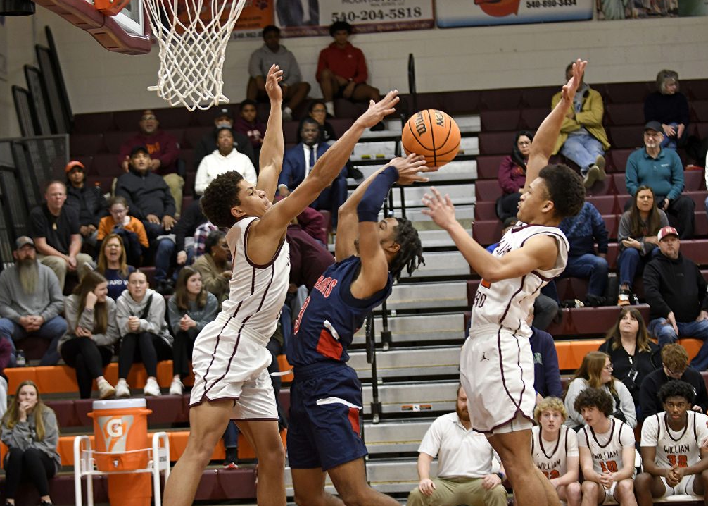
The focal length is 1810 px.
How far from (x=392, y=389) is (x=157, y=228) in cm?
399

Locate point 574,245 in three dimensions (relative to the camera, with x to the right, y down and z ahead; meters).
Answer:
(2.04, -0.07, 16.80)

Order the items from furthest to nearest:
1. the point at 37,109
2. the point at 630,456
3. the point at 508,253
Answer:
the point at 37,109
the point at 630,456
the point at 508,253

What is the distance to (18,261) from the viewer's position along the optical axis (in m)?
16.7

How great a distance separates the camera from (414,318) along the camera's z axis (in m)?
16.8

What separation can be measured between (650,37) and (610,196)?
4.76 meters

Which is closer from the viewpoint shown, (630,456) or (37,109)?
(630,456)

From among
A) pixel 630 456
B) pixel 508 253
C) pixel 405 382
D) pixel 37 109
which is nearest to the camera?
pixel 508 253

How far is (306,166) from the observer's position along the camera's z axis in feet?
60.5

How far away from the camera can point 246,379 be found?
29.1 feet

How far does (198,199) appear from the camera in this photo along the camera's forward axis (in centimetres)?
1903

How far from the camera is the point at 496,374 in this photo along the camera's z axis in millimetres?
8416

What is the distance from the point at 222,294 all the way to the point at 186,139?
6.30 metres

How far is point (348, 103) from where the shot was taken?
2229 cm

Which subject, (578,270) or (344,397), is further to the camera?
(578,270)

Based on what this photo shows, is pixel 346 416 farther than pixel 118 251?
No

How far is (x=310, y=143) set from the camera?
18706 mm

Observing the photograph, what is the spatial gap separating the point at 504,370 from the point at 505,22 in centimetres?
1528

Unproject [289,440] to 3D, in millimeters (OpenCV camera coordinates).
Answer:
(-311, 907, 8773)

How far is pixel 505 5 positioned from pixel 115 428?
11054 mm

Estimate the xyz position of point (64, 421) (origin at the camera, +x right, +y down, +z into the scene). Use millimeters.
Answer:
(-2488, 1442, 15588)

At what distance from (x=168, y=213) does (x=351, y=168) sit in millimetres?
1974

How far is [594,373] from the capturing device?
14078mm
